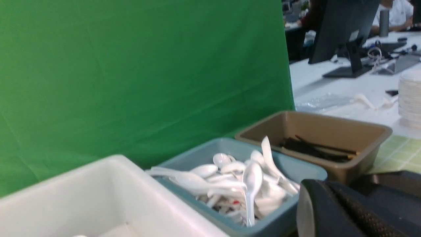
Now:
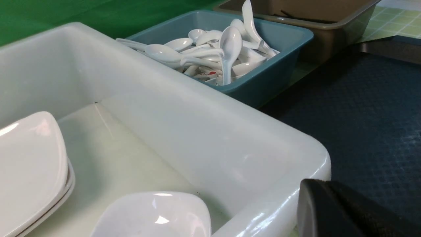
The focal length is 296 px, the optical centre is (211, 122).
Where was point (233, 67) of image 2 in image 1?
[255, 201]
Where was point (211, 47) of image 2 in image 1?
[235, 178]
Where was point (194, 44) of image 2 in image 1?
[219, 169]
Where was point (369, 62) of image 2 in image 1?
[381, 195]
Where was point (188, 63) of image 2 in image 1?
[214, 194]
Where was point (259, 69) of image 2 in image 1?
[280, 211]
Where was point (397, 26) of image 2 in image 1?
[405, 156]
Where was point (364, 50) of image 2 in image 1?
[376, 180]
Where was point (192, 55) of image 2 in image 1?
[218, 186]
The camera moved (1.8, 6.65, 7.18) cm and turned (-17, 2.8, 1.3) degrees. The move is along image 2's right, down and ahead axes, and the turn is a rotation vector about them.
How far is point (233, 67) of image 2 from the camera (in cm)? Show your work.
Same point in image 1: (255, 201)
Lens distortion: small
Without the rotation = (255, 201) rotated by (17, -2.8, -1.3) degrees = (240, 110)
Disparity in y = 110 − 67 = 43 px
Pixels from centre = 110 − 122 = -12 px
Depth = (focal length × move down − pixels from centre × move ahead) / disparity = (296 × 6.65 − (-12) × 7.18) / 43 = (1968.4 − (-86.16)) / 43 = 2054.56 / 43 = 47.8 cm
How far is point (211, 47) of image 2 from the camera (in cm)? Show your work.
Same point in image 1: (235, 178)
Lens distortion: small
Without the rotation = (235, 178) rotated by (17, -2.8, -1.3) degrees = (220, 89)
Disparity in y = 89 − 47 = 42 px
Pixels from centre = 89 − 122 = -33 px
Depth = (focal length × move down − pixels from centre × move ahead) / disparity = (296 × 6.65 − (-33) × 7.18) / 42 = (1968.4 − (-236.94)) / 42 = 2205.34 / 42 = 52.5 cm
